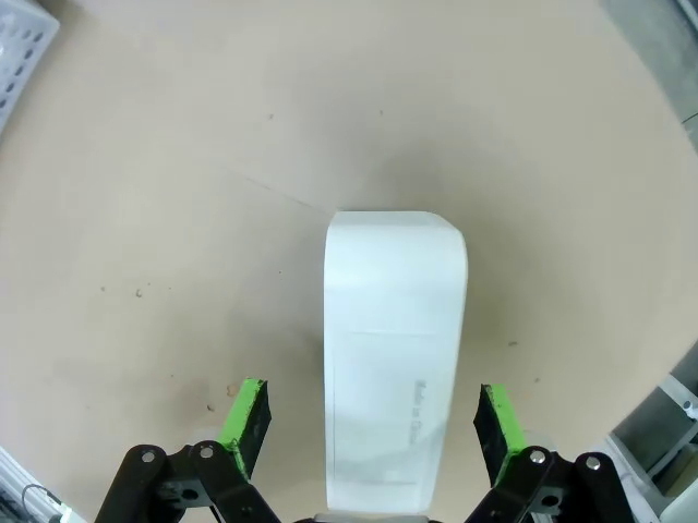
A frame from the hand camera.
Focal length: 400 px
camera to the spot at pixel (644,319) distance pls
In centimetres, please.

The camera sees the spot at pixel (644,319) at a depth of 18 centimetres.

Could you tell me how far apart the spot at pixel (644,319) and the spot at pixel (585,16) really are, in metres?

distance from the spot at pixel (644,319) to the spot at pixel (585,16) is roughly 0.16 metres

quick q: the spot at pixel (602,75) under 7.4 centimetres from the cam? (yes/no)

No

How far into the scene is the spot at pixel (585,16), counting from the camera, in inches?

The distance between the lens and the spot at pixel (585,16) is 5 inches.

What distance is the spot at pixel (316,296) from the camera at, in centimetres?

The spot at pixel (316,296) has a depth from the camera of 19 centimetres.

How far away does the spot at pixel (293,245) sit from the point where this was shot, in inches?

The camera sees the spot at pixel (293,245) at a depth of 7 inches.

